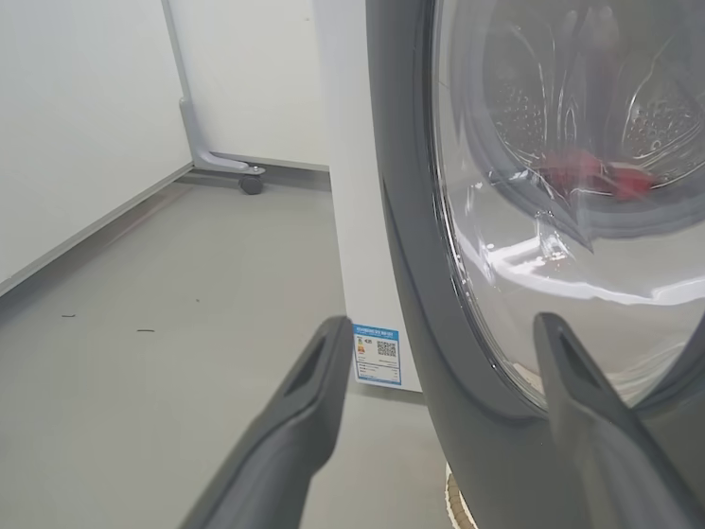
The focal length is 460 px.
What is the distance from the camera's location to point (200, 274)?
968 millimetres

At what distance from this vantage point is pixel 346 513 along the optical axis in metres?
0.524

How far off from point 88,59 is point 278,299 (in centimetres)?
58.9

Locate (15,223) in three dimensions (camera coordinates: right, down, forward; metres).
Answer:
(-0.558, -0.067, 0.868)

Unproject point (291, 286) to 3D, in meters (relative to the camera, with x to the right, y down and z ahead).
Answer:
(-0.110, 0.045, 0.917)

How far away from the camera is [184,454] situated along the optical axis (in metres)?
0.616

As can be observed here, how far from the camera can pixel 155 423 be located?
664 mm

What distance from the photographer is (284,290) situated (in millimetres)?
908

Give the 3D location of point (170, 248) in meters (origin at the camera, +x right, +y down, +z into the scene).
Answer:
(-0.377, -0.031, 1.059)

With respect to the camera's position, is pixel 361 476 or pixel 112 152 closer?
pixel 361 476

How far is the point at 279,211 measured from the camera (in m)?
1.190

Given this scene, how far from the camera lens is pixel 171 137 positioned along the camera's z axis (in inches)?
48.63

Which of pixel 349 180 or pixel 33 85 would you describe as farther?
pixel 33 85

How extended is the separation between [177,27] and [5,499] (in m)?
1.003

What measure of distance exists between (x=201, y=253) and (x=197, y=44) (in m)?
0.510

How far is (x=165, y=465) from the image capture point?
1.992ft

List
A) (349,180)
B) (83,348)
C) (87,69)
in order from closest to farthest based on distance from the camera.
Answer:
(349,180) → (83,348) → (87,69)

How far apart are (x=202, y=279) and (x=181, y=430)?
0.364 m

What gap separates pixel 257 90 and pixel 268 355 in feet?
2.307

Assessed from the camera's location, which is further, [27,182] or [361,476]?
[27,182]

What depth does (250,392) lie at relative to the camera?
0.698m

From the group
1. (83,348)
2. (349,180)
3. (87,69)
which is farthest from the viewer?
(87,69)

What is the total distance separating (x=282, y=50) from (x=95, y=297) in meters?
0.650
